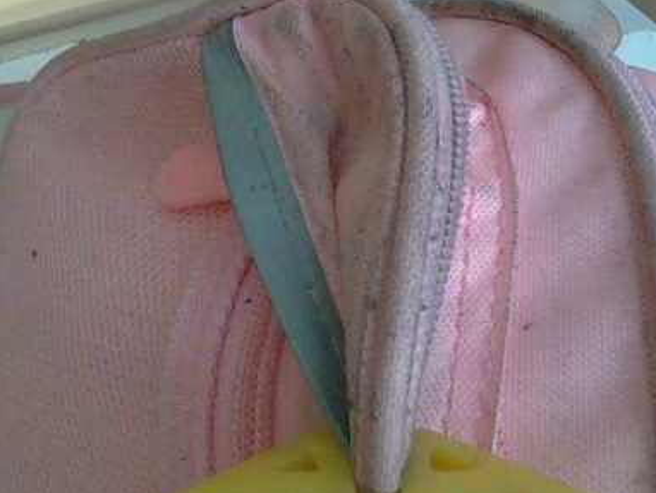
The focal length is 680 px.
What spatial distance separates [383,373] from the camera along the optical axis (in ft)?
0.276

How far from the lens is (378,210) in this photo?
9.6 cm

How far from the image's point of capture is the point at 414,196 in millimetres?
93

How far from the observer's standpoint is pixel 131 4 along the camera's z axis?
512 millimetres

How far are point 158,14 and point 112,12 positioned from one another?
0.034 meters

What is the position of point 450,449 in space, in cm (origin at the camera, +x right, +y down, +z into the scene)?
(1.5, 2.5, 8.4)

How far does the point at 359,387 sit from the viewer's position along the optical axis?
0.087m

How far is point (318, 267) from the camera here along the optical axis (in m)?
0.107

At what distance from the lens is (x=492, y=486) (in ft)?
0.244

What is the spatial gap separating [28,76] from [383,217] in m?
0.422

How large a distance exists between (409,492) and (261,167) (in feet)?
0.206

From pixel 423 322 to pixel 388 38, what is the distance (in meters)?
0.048

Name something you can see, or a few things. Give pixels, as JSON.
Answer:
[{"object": "student bag", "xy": [62, 316]}]

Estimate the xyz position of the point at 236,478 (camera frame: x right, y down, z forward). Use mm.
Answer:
(-10, 26, 77)

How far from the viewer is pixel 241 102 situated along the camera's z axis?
0.125 metres
